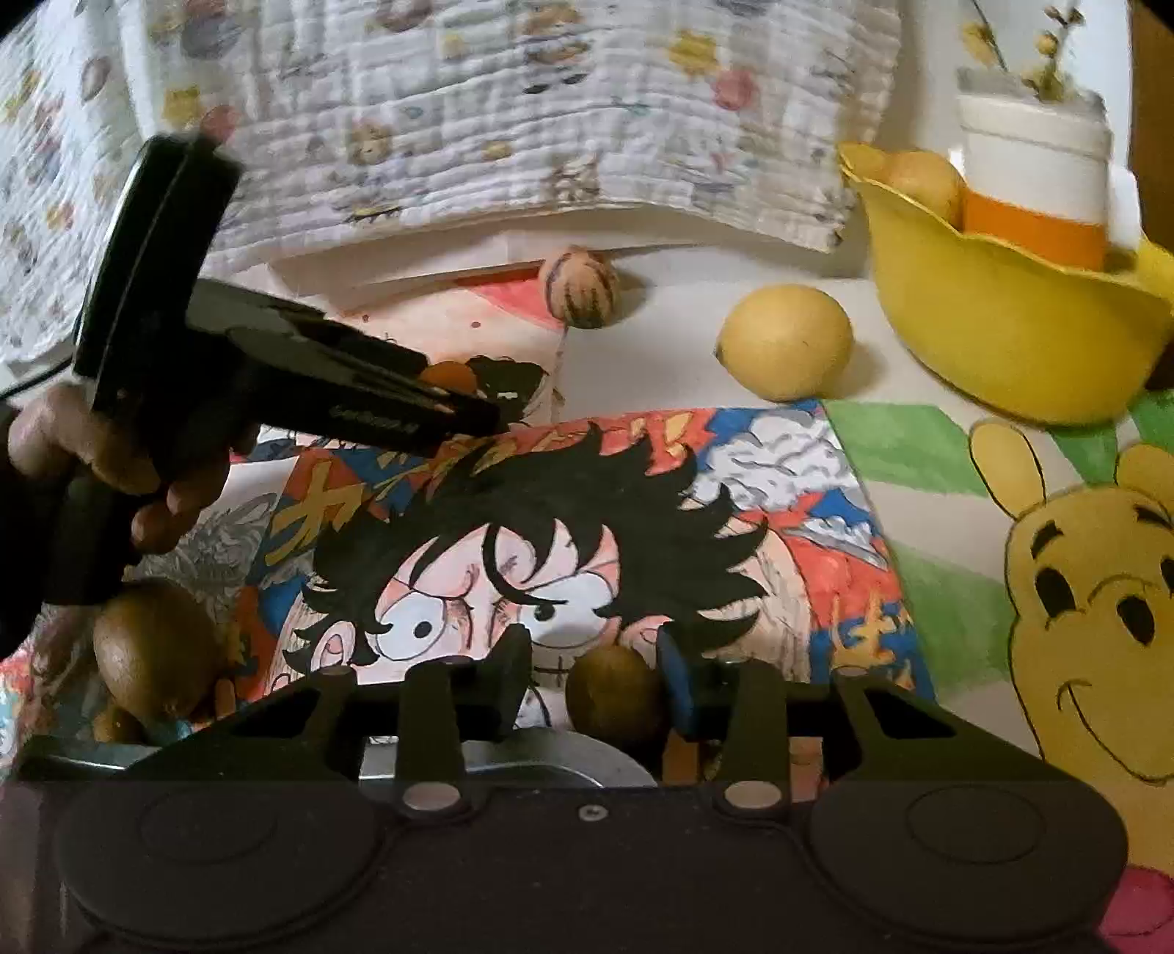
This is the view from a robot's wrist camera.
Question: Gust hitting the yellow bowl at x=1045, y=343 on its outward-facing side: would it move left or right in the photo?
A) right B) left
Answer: B

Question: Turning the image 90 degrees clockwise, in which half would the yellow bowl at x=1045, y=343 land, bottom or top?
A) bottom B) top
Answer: A

